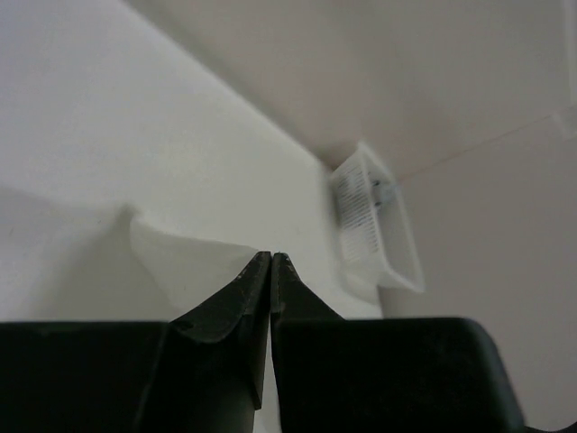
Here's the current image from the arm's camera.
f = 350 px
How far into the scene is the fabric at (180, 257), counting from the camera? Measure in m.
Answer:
0.435 m
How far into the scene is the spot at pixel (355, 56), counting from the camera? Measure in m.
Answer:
0.660 m
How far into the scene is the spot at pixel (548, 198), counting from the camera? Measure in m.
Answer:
0.767 m
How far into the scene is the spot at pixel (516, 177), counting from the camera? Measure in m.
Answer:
0.823 m
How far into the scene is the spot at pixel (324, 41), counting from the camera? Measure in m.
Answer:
0.628 m
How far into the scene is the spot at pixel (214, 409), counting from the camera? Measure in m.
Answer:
0.051 m
